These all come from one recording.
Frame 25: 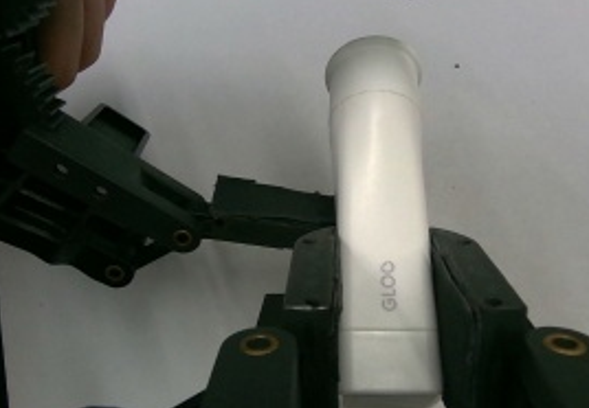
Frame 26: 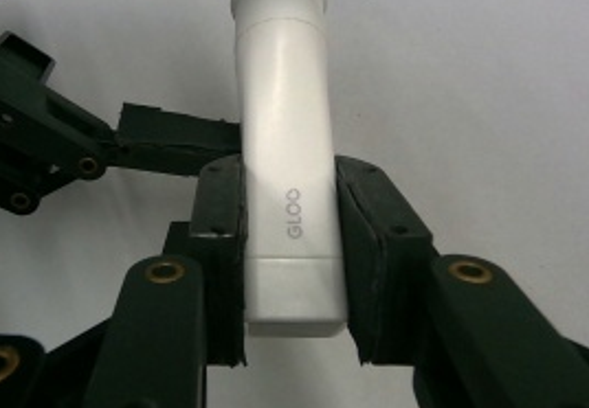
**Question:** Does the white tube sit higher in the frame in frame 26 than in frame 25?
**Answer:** yes

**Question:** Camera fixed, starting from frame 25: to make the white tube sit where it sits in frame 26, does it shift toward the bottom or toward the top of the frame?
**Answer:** toward the top

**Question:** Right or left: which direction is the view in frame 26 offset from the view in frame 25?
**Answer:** right

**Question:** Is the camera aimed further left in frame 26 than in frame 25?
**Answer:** no

